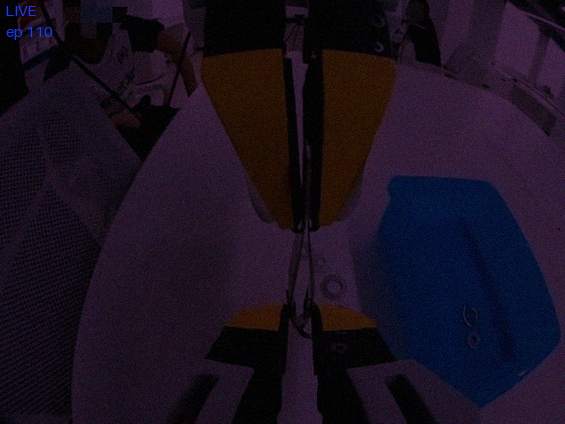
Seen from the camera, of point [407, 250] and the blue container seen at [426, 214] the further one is the blue container seen at [426, 214].
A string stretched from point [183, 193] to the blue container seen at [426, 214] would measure 22.8 centimeters.
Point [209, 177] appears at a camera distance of 23.9 centimeters.
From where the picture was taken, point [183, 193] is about 22.3 centimeters away.
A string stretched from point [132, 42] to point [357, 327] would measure 79.7 centimeters.
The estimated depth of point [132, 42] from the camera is 46.0 centimeters.
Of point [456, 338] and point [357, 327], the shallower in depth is point [357, 327].
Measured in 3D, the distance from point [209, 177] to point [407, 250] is 19.5 centimeters.
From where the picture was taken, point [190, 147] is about 27.4 centimeters away.
